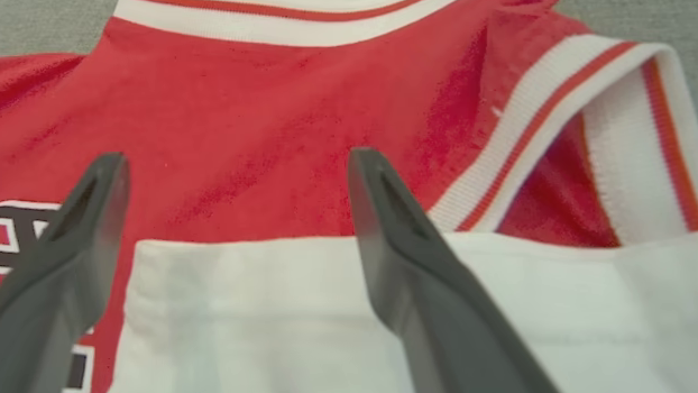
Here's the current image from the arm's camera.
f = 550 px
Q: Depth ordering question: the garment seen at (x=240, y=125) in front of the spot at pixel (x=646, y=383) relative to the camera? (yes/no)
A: no
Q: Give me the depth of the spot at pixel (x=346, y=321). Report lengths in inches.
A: 4.9 in
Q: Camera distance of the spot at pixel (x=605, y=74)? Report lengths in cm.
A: 13.4 cm
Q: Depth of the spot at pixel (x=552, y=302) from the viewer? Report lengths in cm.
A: 12.9 cm
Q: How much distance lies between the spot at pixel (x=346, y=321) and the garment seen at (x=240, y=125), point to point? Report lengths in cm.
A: 7.1 cm
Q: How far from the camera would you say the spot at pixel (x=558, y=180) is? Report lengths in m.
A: 0.148 m
